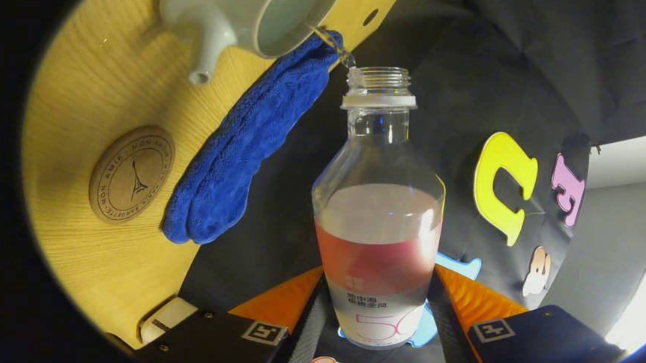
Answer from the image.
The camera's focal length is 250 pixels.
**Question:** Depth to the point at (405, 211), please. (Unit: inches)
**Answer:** 3.0 in

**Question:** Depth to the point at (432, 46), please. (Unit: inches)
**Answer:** 19.3 in

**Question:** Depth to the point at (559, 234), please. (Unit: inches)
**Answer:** 26.6 in

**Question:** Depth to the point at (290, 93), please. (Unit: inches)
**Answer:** 10.7 in

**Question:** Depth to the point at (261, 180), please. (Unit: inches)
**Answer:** 19.2 in

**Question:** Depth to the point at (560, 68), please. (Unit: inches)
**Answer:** 15.9 in

